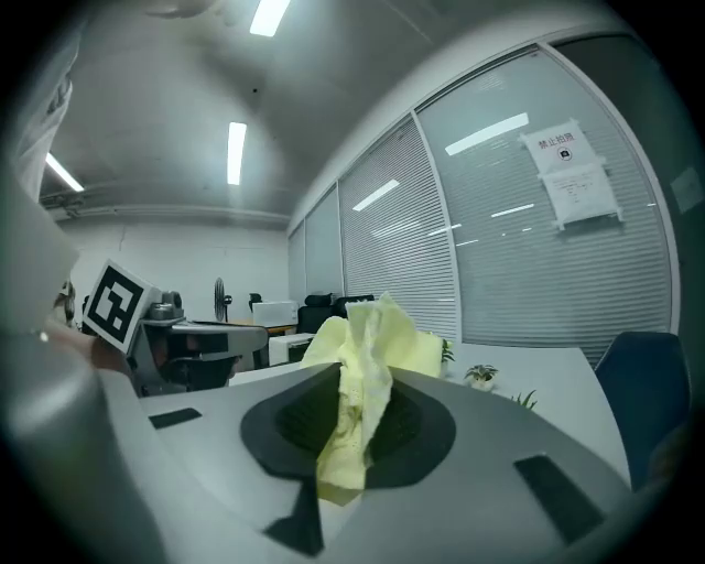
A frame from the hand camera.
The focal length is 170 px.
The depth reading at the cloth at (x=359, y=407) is 0.09 meters.
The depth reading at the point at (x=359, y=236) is 1.50 meters.
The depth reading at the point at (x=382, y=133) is 1.16 meters.
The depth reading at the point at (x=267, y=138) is 1.75 meters.
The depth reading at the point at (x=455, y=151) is 0.74 meters.
